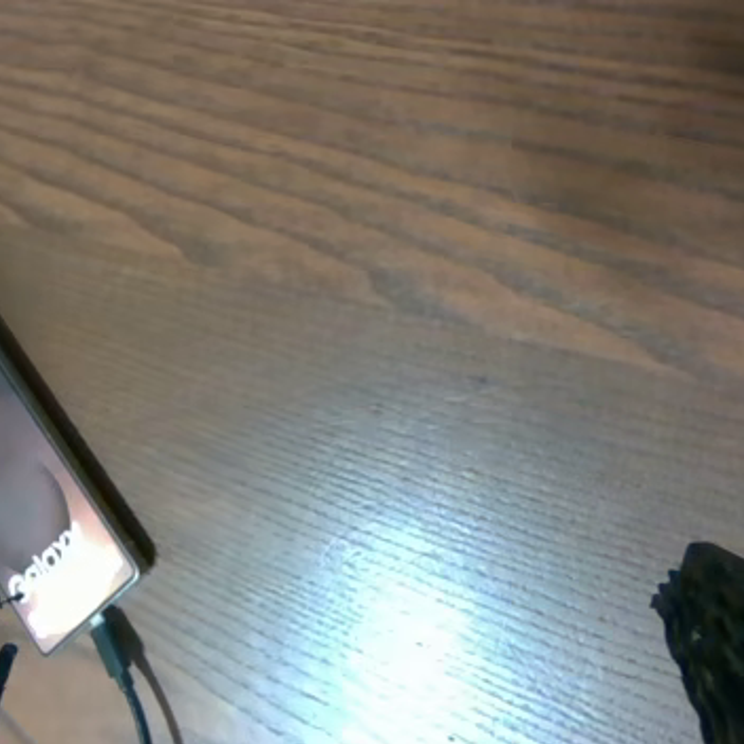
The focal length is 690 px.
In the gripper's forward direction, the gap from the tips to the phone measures 0.185 meters.
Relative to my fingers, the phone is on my left.
